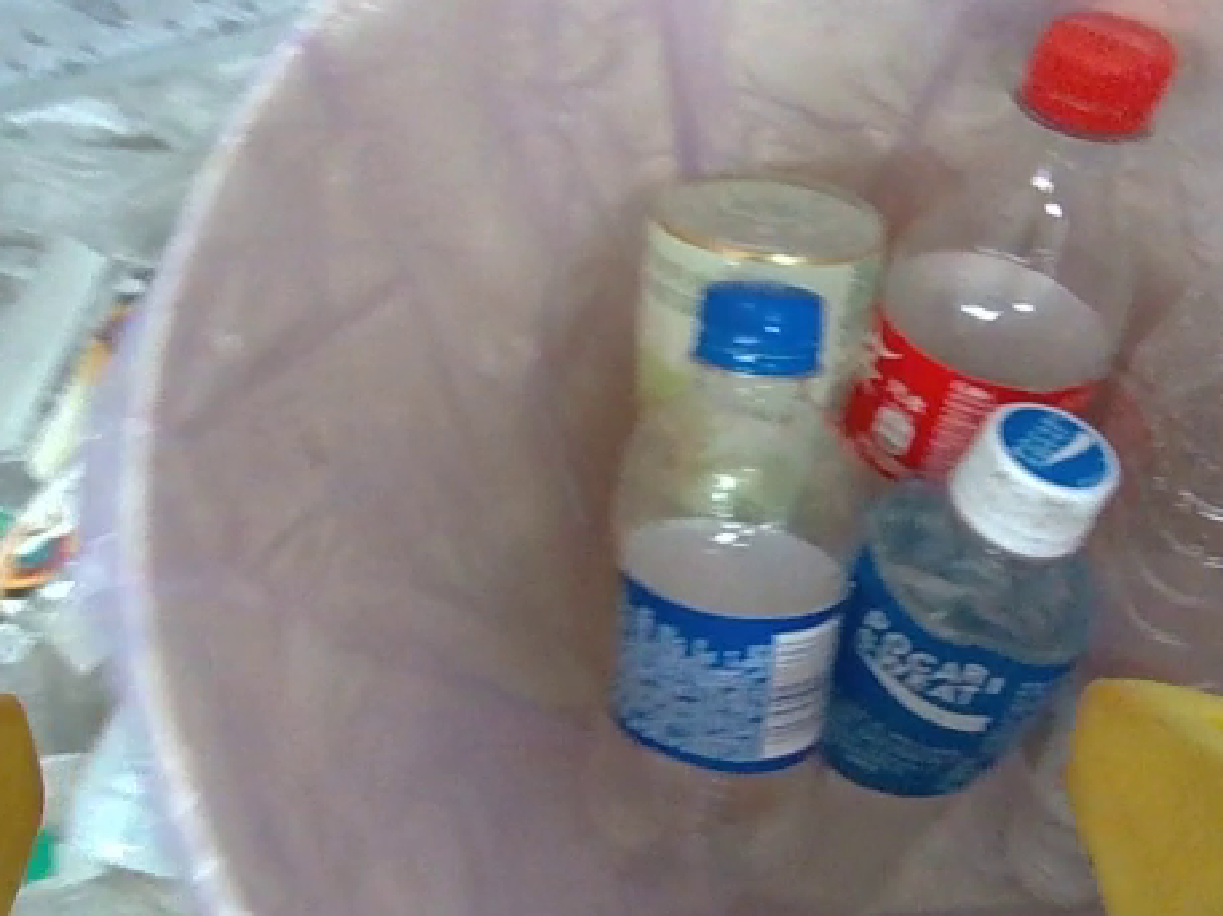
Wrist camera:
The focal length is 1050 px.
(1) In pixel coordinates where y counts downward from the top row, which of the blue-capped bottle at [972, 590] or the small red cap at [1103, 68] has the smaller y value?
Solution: The small red cap
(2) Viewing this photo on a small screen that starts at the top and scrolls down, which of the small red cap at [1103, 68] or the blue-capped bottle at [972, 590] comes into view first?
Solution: The small red cap
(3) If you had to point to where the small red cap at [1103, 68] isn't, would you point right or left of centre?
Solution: Left
